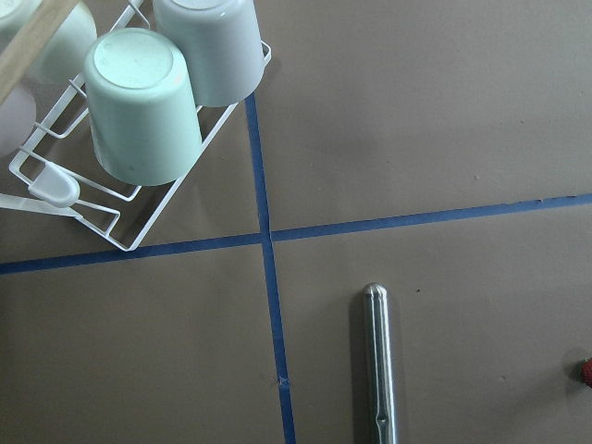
[request] closer to camera: the spot at (1, 63) or the spot at (41, 162)?
[reply] the spot at (1, 63)
[request] Tell me how much more distant the spot at (1, 128) is than the spot at (29, 61). Report lengths in mm.
[reply] 63 millimetres
[request] Please determine how far apart the spot at (395, 270) and the spot at (1, 63) are. Report lengths in mm.
[reply] 331 millimetres
[request] Distance of the spot at (395, 270) from the lens? Report lengths in mm.
[reply] 402 millimetres
[request] Looking at this photo, what's the depth of the spot at (36, 255)? Report lengths in mm.
[reply] 388 millimetres
[request] Need depth of the spot at (259, 321) from the camera. Report lengths in mm.
[reply] 395 millimetres
